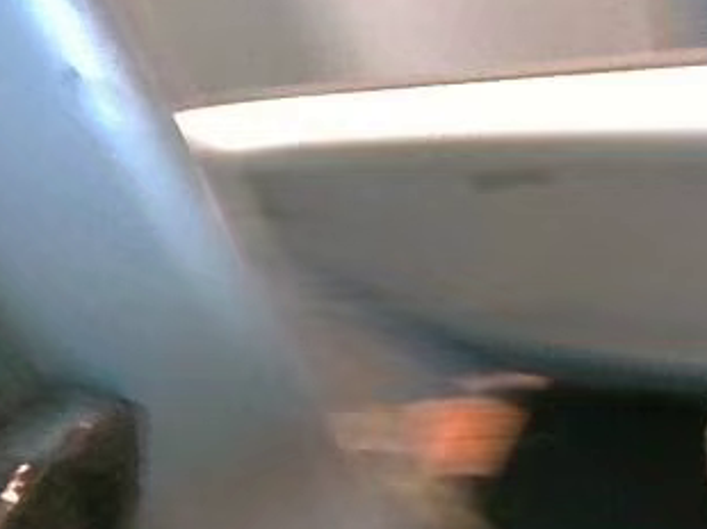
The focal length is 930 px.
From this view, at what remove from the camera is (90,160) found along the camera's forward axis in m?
0.095

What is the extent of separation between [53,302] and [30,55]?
0.081ft

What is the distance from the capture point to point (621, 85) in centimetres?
21.8

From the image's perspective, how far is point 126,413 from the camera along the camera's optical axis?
0.089 metres

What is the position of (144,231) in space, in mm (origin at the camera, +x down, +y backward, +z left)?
(-3, -99, 22)

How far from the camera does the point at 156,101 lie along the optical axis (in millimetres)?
99

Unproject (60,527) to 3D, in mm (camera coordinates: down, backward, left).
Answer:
(22, -76, 25)

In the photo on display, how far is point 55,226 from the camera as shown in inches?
3.74

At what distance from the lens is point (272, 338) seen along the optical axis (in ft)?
0.357

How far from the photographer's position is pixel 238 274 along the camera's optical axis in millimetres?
106

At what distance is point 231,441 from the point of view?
10.9 centimetres

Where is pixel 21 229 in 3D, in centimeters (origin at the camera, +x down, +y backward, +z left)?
(-0.3, -9.4, 3.4)

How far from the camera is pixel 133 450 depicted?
0.089m
